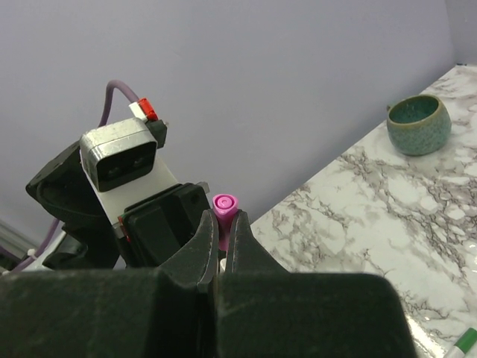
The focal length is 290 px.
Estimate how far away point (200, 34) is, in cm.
53.7
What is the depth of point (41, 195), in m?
0.239
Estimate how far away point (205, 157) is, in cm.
64.4
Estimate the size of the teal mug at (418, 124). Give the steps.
Physical size ≈ 12.0 cm
Endpoints: (412, 97), (426, 154)
Size in pixels = √((426 − 412)² + (154 − 97)²) = 59 px
